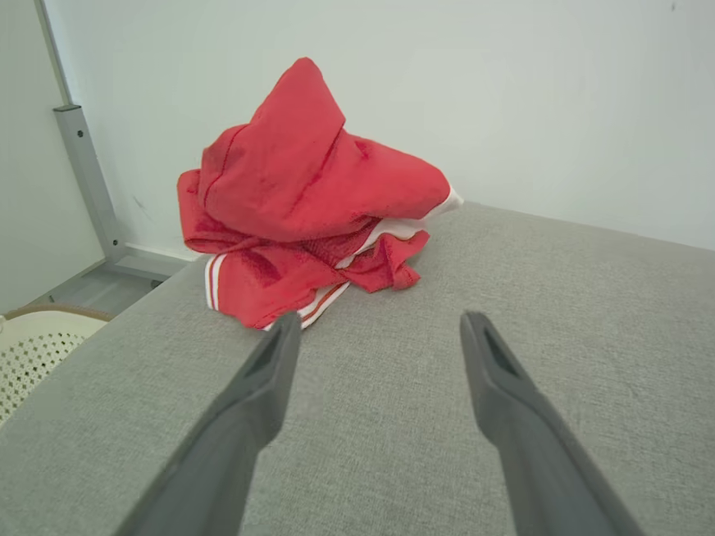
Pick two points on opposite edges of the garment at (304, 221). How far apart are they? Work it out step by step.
True size: about 16.6 cm
Edge pixels: (223, 311), (377, 142)
Apparent size = sqrt((377 - 223)^2 + (311 - 142)^2) = 229 px
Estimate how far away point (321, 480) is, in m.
0.204
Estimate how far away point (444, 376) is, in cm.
24.9
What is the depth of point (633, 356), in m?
0.263
